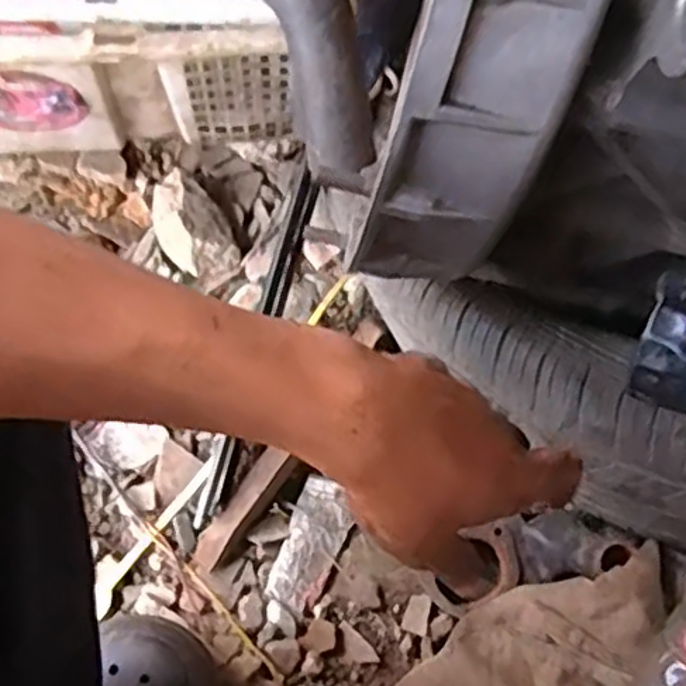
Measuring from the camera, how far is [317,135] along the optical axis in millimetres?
514

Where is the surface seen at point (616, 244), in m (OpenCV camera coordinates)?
(0.160, -0.057, 0.476)

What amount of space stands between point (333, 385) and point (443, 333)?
0.300 meters

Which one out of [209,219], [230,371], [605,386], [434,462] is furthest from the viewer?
[209,219]

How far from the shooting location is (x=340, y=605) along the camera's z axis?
24.59 inches

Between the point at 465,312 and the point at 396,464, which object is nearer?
the point at 396,464

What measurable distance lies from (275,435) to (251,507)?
1.259 feet

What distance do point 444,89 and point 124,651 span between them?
1.412ft

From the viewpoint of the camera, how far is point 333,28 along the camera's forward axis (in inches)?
18.94

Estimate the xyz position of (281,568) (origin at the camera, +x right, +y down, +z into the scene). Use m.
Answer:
(-0.048, 0.176, 0.632)

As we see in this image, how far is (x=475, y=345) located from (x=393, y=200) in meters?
0.184

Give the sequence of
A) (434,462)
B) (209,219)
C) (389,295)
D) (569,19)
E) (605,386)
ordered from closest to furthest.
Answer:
1. (434,462)
2. (569,19)
3. (605,386)
4. (389,295)
5. (209,219)

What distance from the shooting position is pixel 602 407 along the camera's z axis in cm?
51.3

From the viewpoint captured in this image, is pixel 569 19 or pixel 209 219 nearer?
pixel 569 19

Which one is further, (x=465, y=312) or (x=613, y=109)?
(x=465, y=312)

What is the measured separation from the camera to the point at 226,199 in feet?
2.463

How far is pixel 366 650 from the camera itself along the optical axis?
616mm

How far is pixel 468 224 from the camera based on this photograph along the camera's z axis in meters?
0.400

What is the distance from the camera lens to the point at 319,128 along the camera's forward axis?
0.512 meters

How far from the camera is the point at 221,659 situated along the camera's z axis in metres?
0.614

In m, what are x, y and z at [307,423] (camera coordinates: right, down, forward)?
(-0.011, 0.026, 0.262)

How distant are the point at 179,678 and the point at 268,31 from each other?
0.431 metres

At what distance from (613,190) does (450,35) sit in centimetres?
14.9
